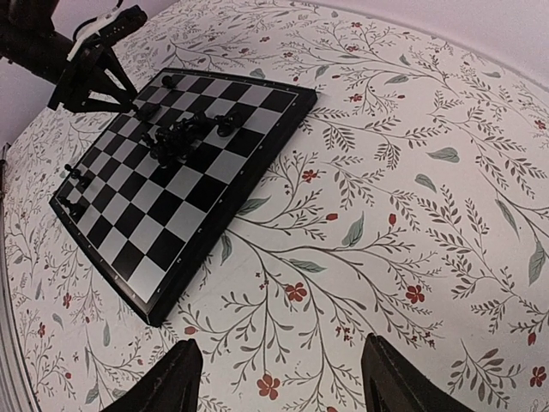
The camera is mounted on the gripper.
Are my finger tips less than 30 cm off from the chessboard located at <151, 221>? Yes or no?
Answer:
yes
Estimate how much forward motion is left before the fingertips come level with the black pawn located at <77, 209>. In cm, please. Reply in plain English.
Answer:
Roughly 20.6 cm ahead of the tips.
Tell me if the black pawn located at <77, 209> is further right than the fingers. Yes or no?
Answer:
no
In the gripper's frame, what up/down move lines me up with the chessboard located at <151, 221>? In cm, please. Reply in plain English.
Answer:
Move the gripper 4.1 cm down.
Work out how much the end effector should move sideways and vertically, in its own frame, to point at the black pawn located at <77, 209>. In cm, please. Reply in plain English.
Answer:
It's 24.0 cm left and 4.6 cm down in the gripper's frame.
